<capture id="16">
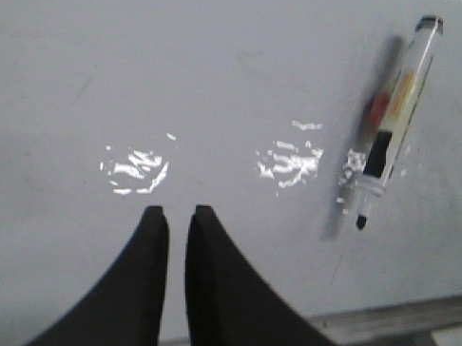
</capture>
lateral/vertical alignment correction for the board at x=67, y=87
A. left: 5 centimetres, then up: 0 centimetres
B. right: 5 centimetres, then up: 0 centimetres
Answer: A. left: 5 centimetres, then up: 0 centimetres
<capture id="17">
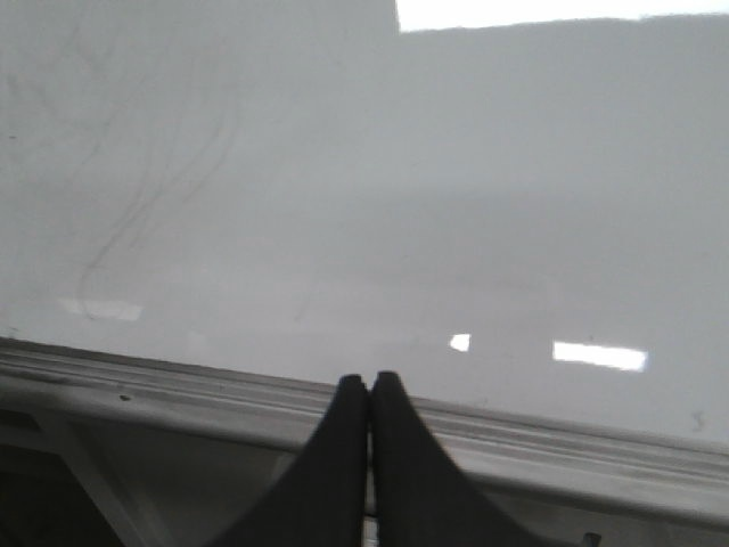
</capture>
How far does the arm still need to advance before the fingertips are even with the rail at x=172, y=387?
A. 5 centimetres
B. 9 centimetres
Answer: A. 5 centimetres
